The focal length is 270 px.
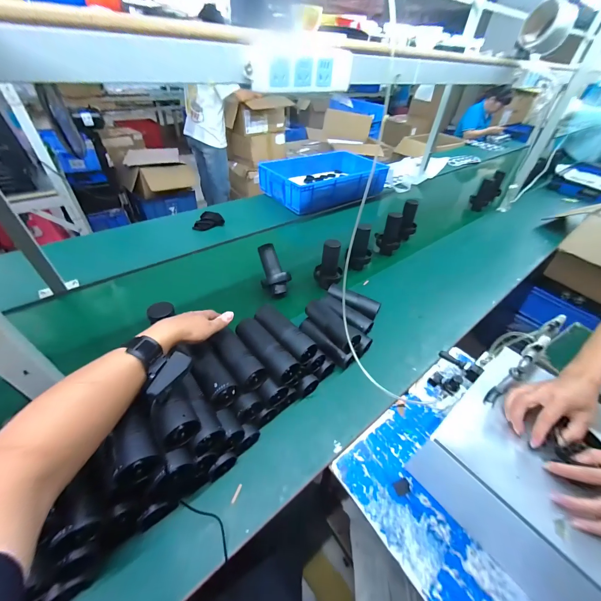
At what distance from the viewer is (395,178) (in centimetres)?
177.6

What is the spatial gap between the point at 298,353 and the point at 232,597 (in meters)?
0.41

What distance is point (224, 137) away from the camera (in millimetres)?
2241

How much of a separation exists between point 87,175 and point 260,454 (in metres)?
2.40

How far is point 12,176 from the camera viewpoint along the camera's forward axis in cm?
122.0

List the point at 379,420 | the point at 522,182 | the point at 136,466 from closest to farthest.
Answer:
the point at 136,466
the point at 379,420
the point at 522,182

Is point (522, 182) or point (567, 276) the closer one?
point (567, 276)

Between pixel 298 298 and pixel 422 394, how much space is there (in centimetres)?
48.5

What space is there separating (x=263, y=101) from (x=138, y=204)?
54.23 inches

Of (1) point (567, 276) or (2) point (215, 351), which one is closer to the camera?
(2) point (215, 351)

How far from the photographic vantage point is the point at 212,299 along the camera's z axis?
933 millimetres

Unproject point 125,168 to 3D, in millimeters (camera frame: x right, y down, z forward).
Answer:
(-1430, -1074, 2202)

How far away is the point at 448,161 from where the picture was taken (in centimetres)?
219.2

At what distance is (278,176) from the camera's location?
1.36m

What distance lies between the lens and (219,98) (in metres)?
2.07

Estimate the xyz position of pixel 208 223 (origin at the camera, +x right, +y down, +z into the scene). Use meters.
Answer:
(-0.404, -0.336, 1.179)

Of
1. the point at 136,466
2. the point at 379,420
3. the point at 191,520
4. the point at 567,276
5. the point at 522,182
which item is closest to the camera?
the point at 136,466

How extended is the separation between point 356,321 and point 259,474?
42.2 centimetres

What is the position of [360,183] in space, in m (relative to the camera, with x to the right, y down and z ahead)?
(0.325, -0.634, 1.467)

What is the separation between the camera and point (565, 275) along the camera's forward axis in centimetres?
130.4

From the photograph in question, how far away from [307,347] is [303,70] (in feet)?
1.51

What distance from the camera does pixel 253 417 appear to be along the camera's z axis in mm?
529
